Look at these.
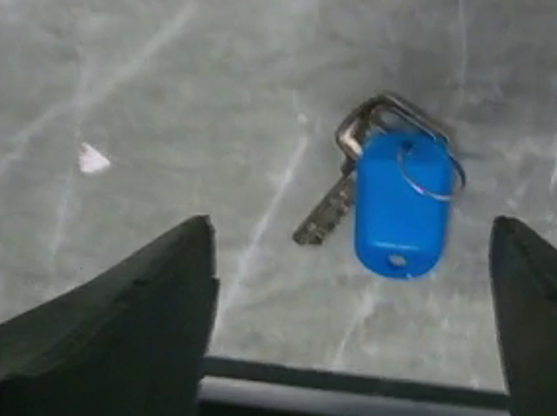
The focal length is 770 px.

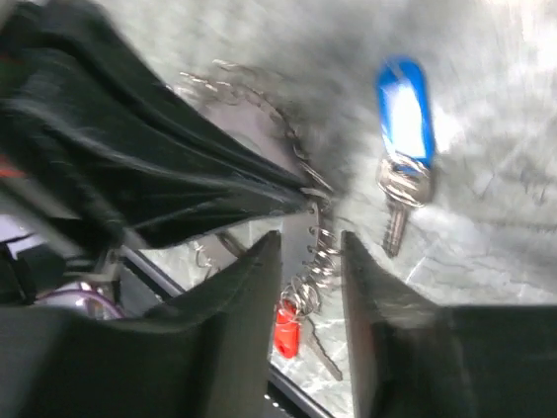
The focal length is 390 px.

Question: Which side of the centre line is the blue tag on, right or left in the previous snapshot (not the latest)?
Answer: Right

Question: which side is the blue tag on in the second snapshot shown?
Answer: Right

